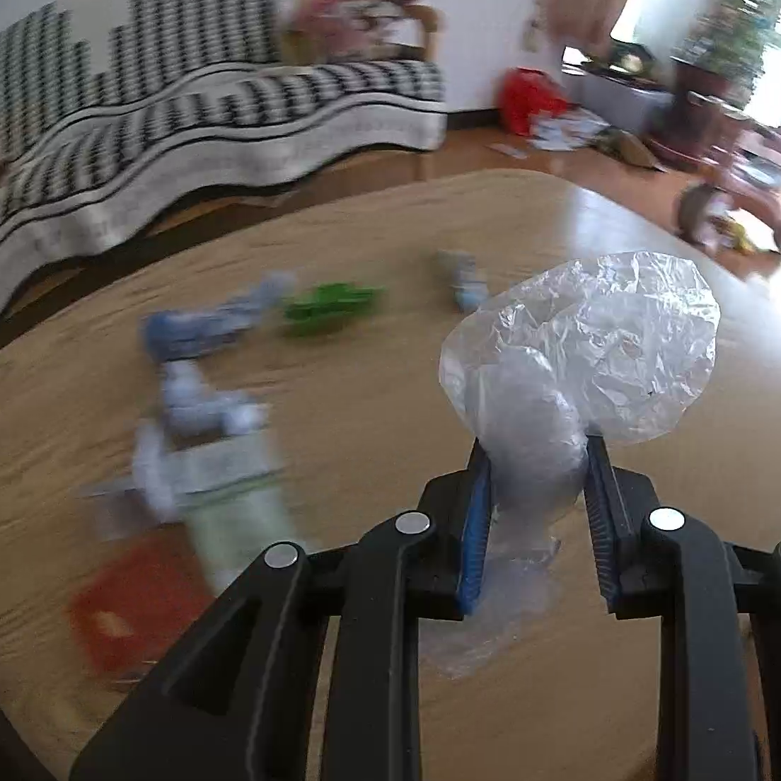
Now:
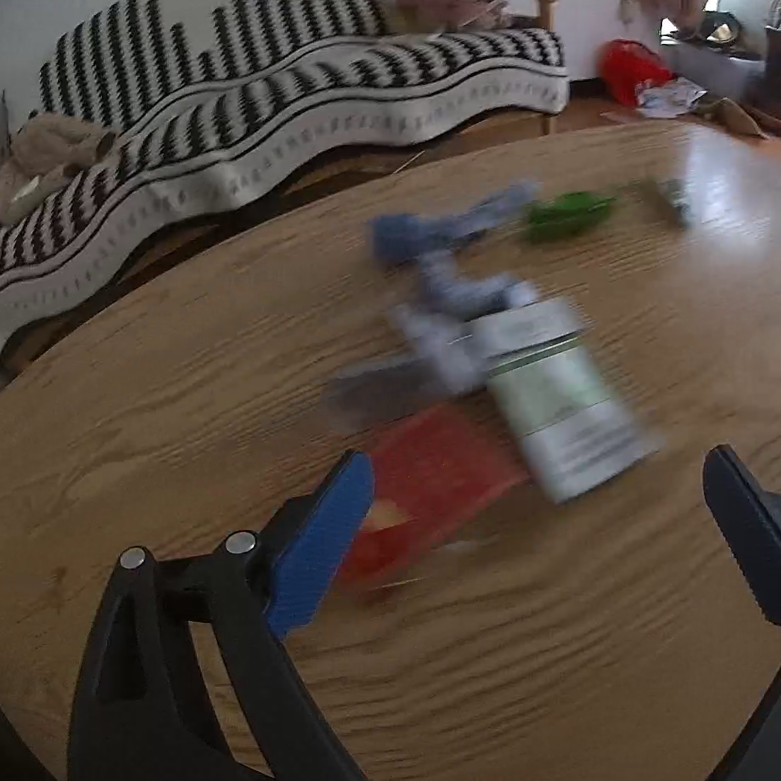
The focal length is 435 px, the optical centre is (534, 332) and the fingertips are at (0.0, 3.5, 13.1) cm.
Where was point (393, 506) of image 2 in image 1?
[121, 620]
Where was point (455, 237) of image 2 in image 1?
[213, 336]
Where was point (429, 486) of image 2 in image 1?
[143, 608]
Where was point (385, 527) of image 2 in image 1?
[118, 636]
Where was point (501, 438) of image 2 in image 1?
[195, 572]
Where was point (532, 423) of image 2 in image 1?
[215, 563]
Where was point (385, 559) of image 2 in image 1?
[118, 662]
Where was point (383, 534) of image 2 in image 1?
[117, 641]
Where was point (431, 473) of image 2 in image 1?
[144, 597]
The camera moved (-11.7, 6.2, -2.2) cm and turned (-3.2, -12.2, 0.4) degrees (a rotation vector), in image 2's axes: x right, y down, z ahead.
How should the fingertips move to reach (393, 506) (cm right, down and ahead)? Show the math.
Match in image 1: (121, 620)
Lens distortion: too large to triangulate
Estimated depth ≈ 17.3 cm
Right of the camera ≈ -6.2 cm
Down from the camera ≈ 7.6 cm
Offset = (right, down, depth) − fingertips = (-6.2, 7.6, 17.3) − (0.0, 3.5, 13.1) = (-6.2, 4.1, 4.2) cm
Between the fingers? no
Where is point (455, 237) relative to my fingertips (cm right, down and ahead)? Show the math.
Match in image 1: (213, 336)
Lens distortion: too large to triangulate
Estimated depth ≈ 32.2 cm
Right of the camera ≈ -6.0 cm
Down from the camera ≈ -7.3 cm
Offset = (right, down, depth) − fingertips = (-6.0, -7.3, 32.2) − (0.0, 3.5, 13.1) = (-6.0, -10.8, 19.1) cm
Between the fingers? no
